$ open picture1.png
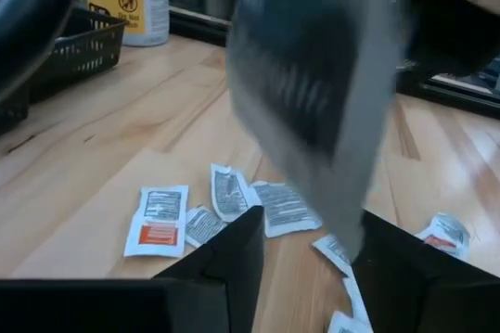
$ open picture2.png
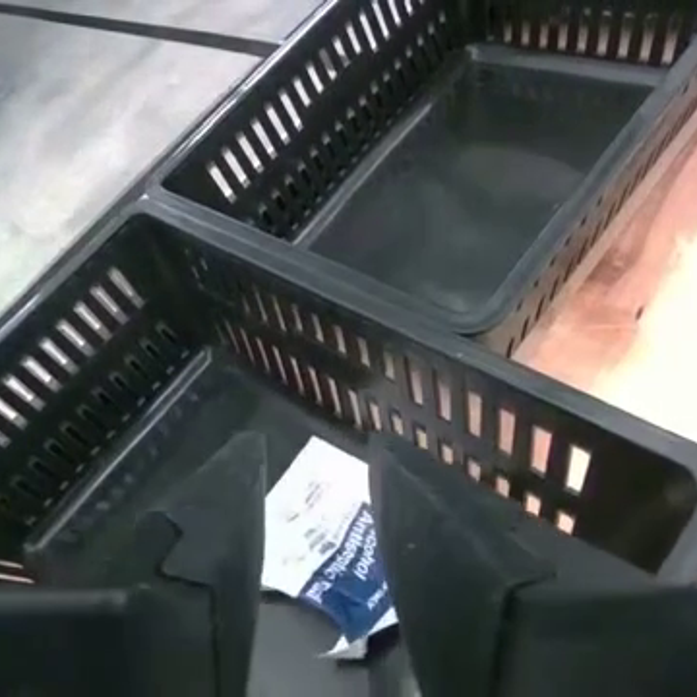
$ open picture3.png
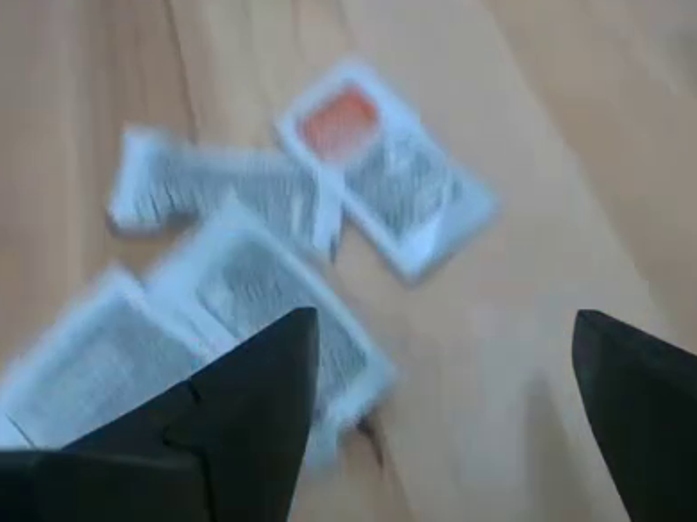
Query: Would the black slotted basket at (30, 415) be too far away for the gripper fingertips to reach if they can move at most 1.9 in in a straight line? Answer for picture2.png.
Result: Yep
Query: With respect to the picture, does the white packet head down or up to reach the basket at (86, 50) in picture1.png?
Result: Up
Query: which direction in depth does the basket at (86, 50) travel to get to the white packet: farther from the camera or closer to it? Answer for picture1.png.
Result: Closer
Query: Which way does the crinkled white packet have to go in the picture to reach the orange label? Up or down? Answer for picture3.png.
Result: Up
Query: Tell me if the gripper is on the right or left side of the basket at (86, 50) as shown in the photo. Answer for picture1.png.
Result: Right
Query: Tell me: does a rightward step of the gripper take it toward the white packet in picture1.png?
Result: Nope
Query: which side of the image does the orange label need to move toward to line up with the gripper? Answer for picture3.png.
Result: Right
